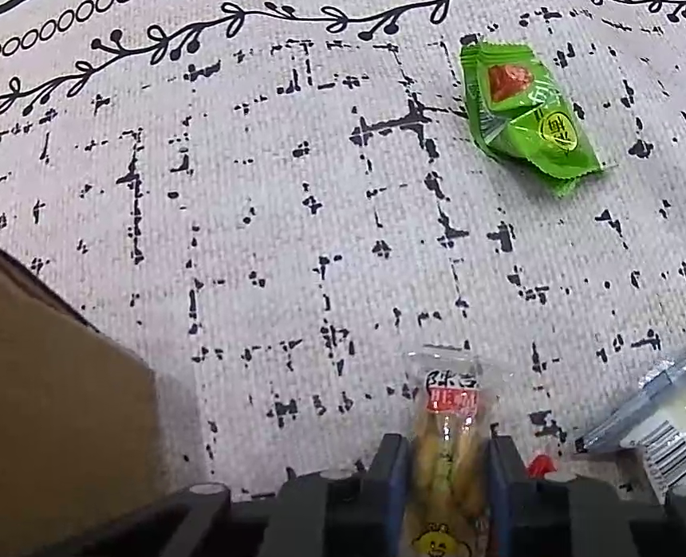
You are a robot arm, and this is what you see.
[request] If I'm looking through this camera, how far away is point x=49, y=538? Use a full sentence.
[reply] The photo places point x=49, y=538 at a depth of 8.9 cm.
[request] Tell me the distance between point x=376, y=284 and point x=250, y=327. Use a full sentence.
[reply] In the real scene, point x=376, y=284 and point x=250, y=327 are separated by 4.0 cm, point to point.
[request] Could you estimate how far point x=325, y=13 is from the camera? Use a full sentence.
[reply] Seen from the camera, point x=325, y=13 lies at a depth of 22.0 cm.
